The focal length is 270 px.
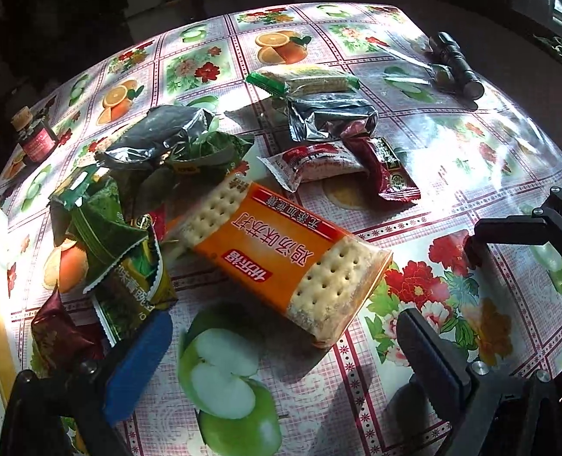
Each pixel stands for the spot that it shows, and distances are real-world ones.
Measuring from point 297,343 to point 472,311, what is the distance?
10.4 centimetres

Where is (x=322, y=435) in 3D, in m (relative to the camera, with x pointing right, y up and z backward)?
(0.019, -0.097, -0.096)

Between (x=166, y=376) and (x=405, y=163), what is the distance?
219 mm

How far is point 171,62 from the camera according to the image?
316mm

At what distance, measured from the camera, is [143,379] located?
7.6cm

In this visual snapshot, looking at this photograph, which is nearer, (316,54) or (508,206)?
(508,206)

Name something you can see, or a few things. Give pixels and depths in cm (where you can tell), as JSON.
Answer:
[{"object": "silver packets", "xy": [330, 117], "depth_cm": 18.7}, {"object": "table", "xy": [438, 419]}, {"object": "orange cracker pack", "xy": [281, 253], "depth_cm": 13.1}]

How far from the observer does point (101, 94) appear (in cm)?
31.6

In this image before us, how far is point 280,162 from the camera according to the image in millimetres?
178

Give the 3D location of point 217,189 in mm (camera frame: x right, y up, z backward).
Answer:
(-40, 24, -161)

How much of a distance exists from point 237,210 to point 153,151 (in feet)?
0.261

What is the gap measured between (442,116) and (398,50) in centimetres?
16.1

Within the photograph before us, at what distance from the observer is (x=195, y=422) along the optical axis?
0.333ft

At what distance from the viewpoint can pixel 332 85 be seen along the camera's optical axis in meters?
0.240

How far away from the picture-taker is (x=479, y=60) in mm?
309

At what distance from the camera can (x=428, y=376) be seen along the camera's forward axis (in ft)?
0.241

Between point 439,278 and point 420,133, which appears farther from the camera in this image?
point 420,133

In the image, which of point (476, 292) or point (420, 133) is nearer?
point (476, 292)
